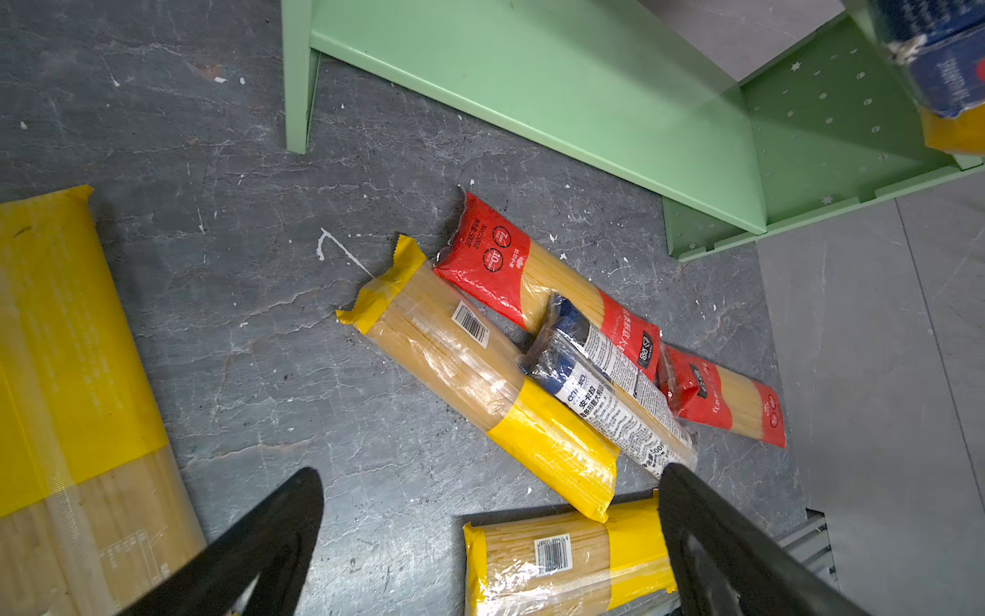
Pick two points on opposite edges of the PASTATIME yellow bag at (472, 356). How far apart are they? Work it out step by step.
True size: about 27.7 cm
Edge pixels: (374, 278), (616, 470)
Size in the image = sqrt((616 - 374)^2 + (470 - 278)^2) = 309 px
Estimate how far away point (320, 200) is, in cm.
28.3
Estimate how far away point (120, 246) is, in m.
0.217
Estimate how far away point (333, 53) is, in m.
0.186
